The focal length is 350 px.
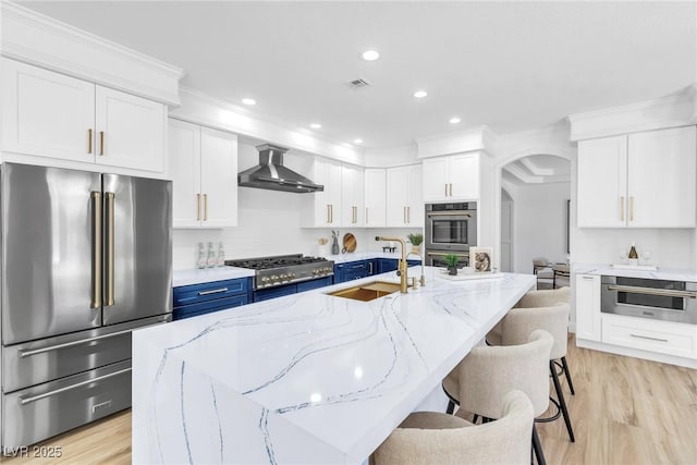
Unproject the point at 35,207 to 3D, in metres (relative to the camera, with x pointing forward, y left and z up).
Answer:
(2.04, 1.83, 0.15)

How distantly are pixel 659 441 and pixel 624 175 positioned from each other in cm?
270

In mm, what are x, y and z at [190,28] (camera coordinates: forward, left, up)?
(2252, 1023, 1315)

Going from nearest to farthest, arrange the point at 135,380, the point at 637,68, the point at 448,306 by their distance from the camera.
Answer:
the point at 135,380 → the point at 448,306 → the point at 637,68

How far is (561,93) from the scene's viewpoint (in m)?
3.29

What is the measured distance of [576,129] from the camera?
3.95 m

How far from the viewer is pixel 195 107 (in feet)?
10.8

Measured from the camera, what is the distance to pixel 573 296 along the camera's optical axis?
4.39 m

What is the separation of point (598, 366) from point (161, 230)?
404 cm

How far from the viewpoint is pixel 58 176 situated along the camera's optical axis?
6.97ft

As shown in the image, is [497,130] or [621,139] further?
[497,130]

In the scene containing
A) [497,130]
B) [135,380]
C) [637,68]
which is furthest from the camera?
[497,130]

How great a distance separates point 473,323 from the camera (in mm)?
1506

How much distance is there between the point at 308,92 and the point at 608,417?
347 centimetres

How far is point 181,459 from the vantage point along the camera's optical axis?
112 centimetres

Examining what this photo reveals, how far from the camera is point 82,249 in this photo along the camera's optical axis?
7.25 ft

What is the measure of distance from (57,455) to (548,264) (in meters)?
8.48

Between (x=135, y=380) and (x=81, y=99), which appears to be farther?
(x=81, y=99)

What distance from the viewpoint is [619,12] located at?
208 cm

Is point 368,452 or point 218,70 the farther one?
point 218,70

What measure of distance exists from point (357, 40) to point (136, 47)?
1574mm

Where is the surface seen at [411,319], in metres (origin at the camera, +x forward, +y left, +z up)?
(1.57, -0.28, -0.39)

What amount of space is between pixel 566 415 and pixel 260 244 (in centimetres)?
342
